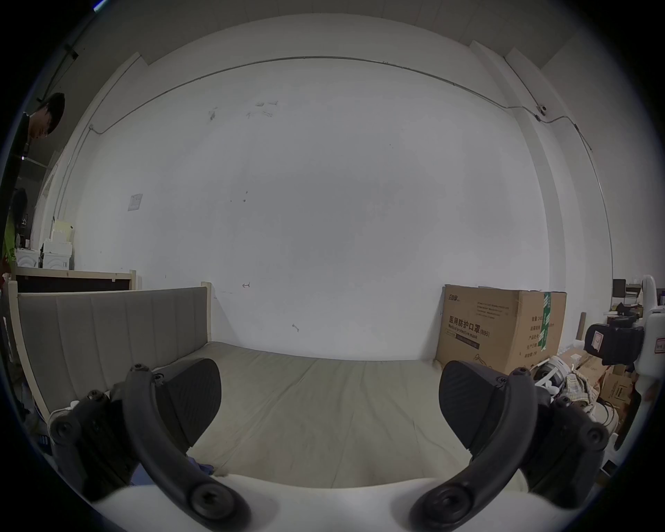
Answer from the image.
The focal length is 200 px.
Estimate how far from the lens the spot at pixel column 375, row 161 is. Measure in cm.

118.9 cm

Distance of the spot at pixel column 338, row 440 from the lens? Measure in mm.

434 mm

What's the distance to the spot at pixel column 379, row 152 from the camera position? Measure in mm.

1192 mm

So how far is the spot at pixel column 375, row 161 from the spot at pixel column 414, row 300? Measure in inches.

37.5 in

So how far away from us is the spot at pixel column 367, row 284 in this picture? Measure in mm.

1153 mm

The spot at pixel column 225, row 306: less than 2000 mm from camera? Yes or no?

yes

